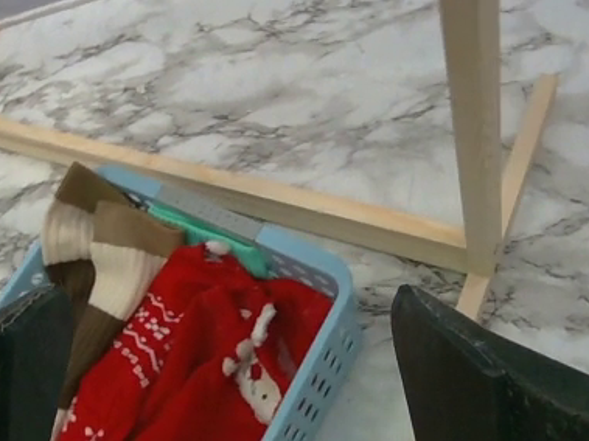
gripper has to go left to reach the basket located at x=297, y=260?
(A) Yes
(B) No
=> (B)
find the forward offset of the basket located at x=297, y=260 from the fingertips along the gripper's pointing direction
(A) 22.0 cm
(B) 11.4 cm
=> (B)
